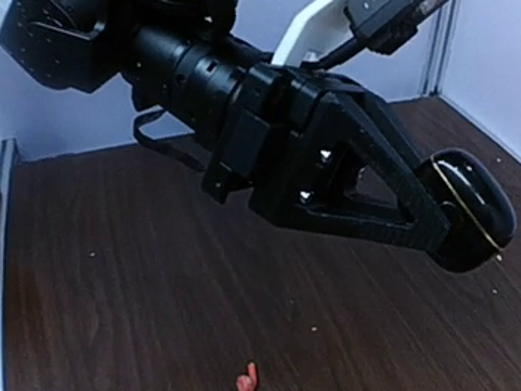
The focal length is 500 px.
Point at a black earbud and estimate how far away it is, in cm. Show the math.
Position in the image: (474, 199)
Endpoints: (457, 149), (478, 264)
Apparent size = sqrt((478 - 457)**2 + (264 - 149)**2) = 117 px
Physical size ~ 5.3 cm
Depth = focal length * physical size / apparent size = 500 * 5.3 / 117 = 22.6 cm
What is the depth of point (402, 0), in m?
0.209
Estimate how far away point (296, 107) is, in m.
0.212
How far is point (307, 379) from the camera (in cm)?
40.4
